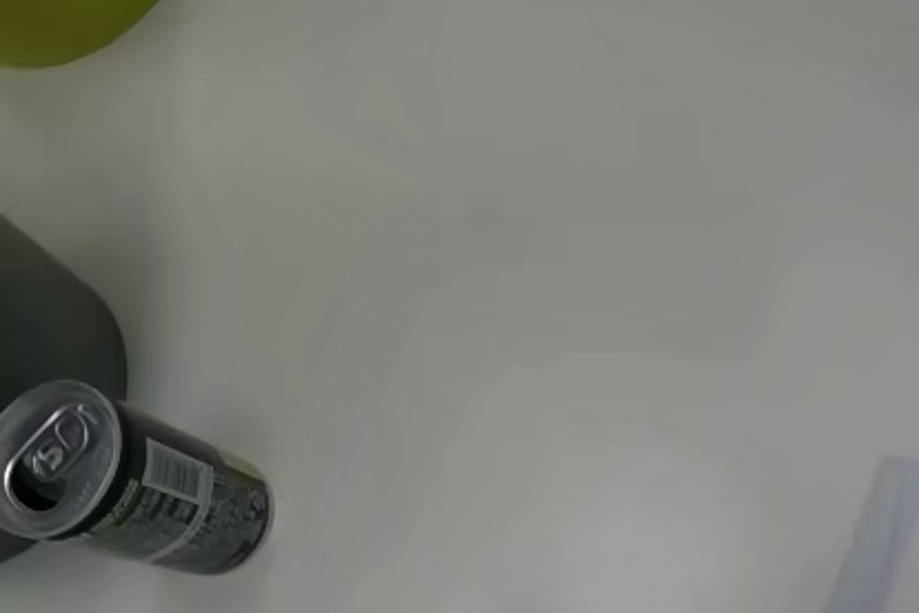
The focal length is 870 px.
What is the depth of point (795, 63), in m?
0.385
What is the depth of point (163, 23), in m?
0.472
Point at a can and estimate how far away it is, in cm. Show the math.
Position in the image: (78, 463)
Endpoints: (118, 555), (147, 416)
Apparent size = sqrt((147 - 118)^2 + (555 - 416)^2) = 142 px
True size: about 4.9 cm
Depth = focal length * true size / apparent size = 870 * 4.9 / 142 = 30.0 cm
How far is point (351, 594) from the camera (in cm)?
35.6
